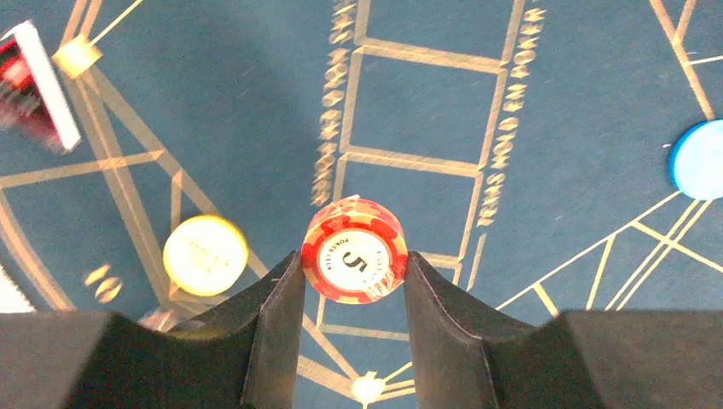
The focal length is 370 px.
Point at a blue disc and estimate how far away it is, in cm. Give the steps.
Position in the image: (696, 157)
Edges: (696, 125), (696, 198)
Size in pixels = 198 - 125 = 73 px
Real size ≈ 4.7 cm
Distance from the camera = focal length · real size / size in pixels = 370 · 4.7 / 73 = 23.8 cm
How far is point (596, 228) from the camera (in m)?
0.24
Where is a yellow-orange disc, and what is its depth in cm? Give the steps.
Position in the image: (206, 247)
Edges: (177, 227), (233, 283)
Size in pixels = √((233 - 177)² + (283 - 227)²) = 79 px
Real size ≈ 5.1 cm
Distance from the camera = focal length · real size / size in pixels = 370 · 5.1 / 79 = 23.9 cm
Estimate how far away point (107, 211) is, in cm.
23.6
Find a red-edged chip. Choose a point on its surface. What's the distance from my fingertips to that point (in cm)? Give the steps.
Where the fingertips would meet: at (357, 254), depth ≈ 14.9 cm
Red-edged chip: at (355, 246), depth ≈ 13.3 cm
Forward = object depth - fingertip depth = 13.3 - 14.9 = -1.6 cm
Right of the fingertips ≈ -0.1 cm
Down from the fingertips ≈ -0.5 cm
Distance = √(forward² + right² + down²) = √((-1.6)² + (-0.1)² + (-0.5)²) = 1.7 cm
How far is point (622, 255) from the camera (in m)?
0.25
